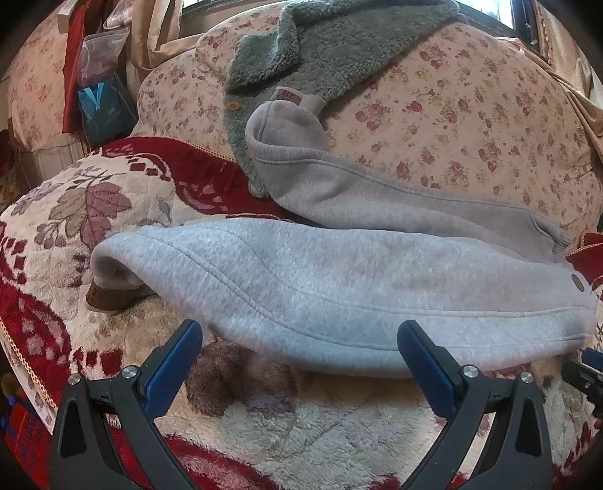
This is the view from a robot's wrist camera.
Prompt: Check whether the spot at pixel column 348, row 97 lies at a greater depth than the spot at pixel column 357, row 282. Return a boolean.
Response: True

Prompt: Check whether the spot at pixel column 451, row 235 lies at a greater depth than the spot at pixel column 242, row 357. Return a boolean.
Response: True

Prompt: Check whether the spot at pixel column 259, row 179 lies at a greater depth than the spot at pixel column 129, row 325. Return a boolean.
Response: True

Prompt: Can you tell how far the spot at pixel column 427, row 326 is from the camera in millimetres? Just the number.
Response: 171

